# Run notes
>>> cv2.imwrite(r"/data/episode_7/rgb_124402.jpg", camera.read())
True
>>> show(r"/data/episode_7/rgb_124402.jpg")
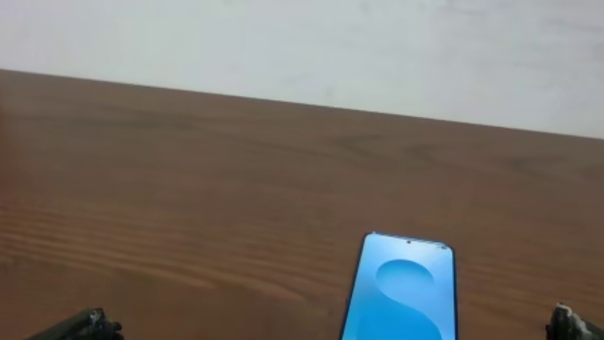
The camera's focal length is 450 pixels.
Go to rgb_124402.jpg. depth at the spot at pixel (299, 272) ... 13.6 inches
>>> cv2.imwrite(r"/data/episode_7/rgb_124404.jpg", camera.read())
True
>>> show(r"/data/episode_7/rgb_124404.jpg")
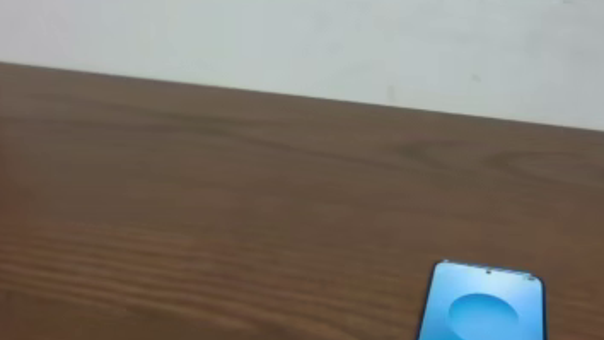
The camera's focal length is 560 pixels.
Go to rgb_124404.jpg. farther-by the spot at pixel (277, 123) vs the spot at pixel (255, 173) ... 3.4 inches
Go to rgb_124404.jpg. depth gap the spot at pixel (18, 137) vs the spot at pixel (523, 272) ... 7.5 inches
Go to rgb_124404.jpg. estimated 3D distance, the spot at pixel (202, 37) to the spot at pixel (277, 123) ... 5.5 inches
